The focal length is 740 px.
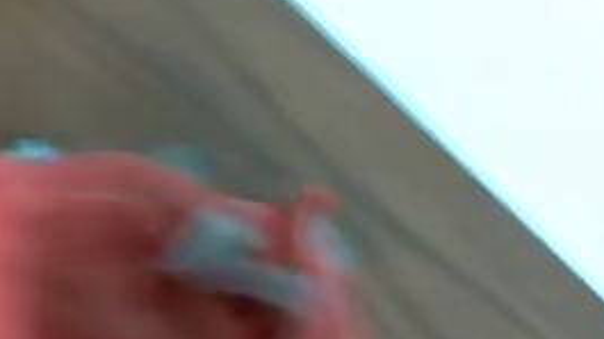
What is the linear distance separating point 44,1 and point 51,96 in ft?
0.218

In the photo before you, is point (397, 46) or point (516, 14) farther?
point (397, 46)

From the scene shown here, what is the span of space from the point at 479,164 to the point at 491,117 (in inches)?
1.42

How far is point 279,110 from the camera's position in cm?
45.8

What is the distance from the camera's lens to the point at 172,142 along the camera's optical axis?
401 mm

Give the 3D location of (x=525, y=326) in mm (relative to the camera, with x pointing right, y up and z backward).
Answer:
(129, -94, -464)

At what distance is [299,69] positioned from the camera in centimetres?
48.8

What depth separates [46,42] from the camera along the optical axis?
39.3 centimetres

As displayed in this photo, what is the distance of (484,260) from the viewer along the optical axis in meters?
0.476

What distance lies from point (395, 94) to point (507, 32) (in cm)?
8.6

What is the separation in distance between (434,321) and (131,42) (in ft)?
0.766

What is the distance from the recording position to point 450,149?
51.5cm

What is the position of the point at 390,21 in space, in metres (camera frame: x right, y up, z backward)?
(0.052, 0.092, -0.498)

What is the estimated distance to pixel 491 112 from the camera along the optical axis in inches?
19.09

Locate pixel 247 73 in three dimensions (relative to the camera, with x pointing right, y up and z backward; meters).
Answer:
(-0.035, 0.057, -0.461)

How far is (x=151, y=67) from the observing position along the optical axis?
0.423 meters

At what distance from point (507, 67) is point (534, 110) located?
3.0 centimetres

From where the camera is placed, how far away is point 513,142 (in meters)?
0.487

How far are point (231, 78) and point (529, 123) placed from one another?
177 millimetres
